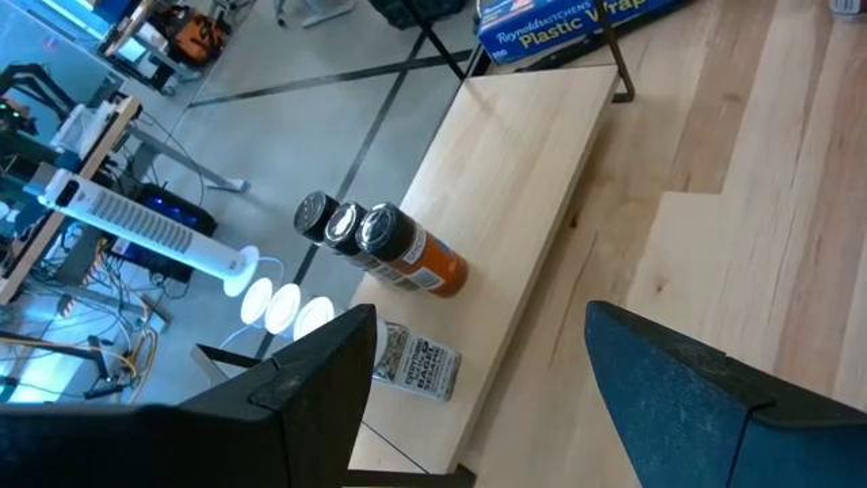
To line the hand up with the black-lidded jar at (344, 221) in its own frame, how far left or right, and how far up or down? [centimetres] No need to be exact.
Left: 9 cm and down: 5 cm
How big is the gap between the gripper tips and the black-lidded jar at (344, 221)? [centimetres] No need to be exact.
28 cm
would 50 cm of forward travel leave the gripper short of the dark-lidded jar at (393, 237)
Nope
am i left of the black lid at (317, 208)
Nope
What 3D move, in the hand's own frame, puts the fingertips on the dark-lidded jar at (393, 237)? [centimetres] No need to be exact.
Left: 4 cm, down: 5 cm and forward: 23 cm
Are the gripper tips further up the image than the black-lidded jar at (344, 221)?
Nope
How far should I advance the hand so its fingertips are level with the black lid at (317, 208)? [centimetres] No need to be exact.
29 cm
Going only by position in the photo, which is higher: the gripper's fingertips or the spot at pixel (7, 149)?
The spot at pixel (7, 149)
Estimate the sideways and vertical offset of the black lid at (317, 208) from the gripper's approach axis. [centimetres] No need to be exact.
Left: 12 cm and down: 5 cm
